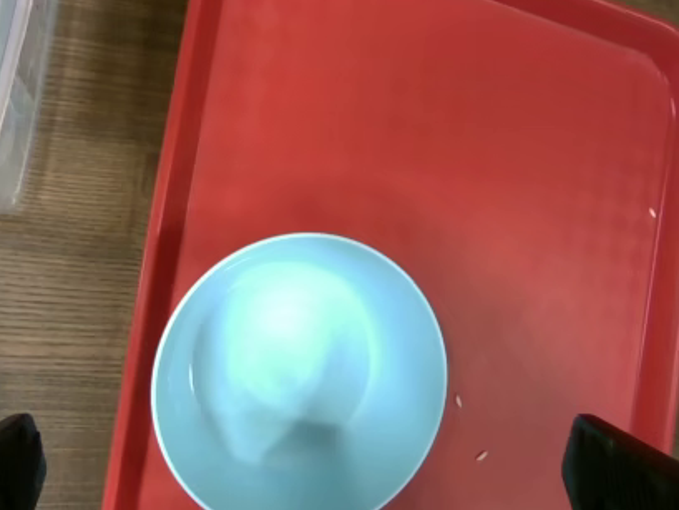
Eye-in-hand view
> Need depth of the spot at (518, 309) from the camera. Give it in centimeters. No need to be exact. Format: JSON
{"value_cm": 30}
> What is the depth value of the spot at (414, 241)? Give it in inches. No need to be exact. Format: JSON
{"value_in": 11}
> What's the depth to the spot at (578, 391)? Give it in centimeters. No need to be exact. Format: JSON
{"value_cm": 31}
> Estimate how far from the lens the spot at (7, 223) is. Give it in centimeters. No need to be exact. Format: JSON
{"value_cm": 22}
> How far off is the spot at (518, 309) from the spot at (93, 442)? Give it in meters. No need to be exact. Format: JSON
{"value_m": 0.22}
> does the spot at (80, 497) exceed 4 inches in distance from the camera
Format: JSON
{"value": true}
